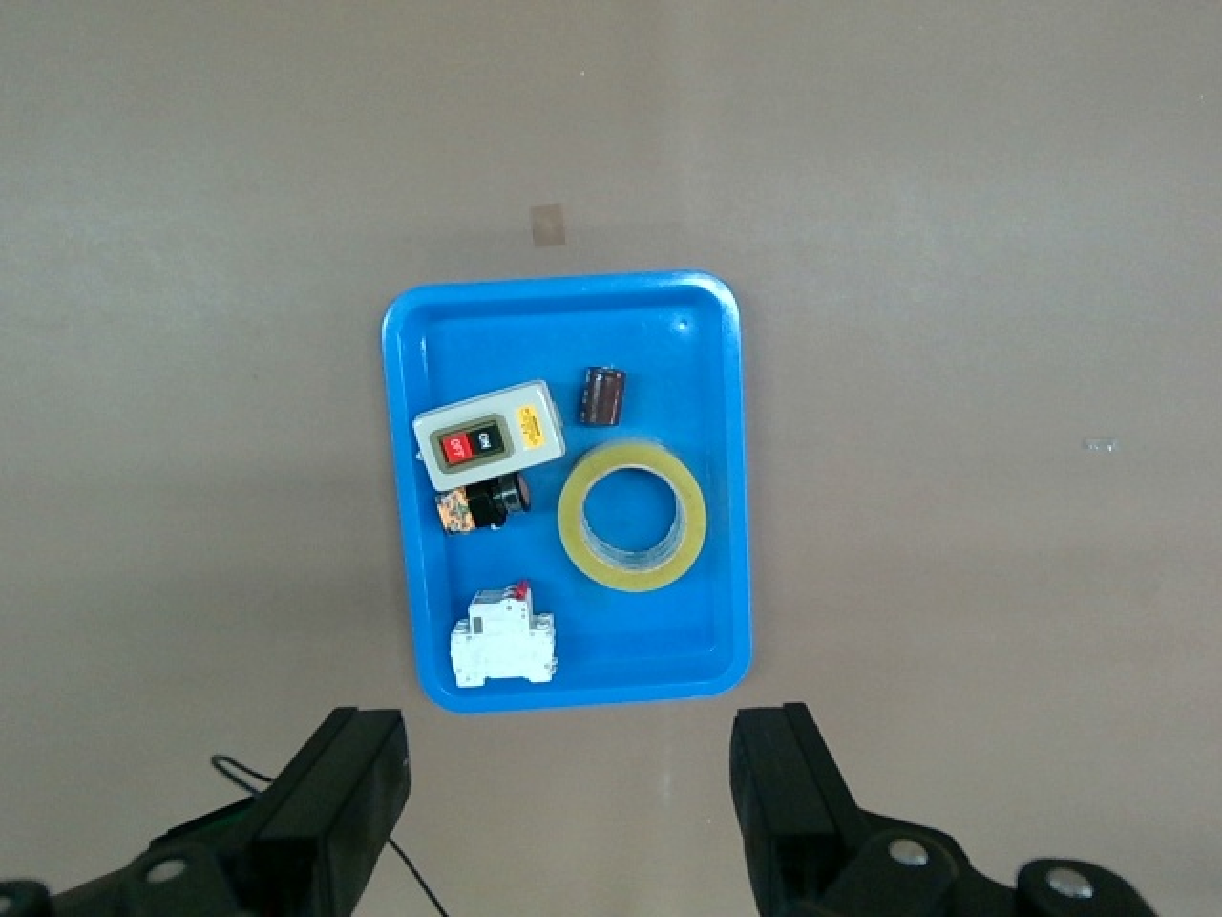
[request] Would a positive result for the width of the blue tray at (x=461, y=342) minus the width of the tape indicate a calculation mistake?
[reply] No.
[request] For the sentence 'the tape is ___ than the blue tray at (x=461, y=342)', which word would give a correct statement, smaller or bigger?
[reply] Smaller.
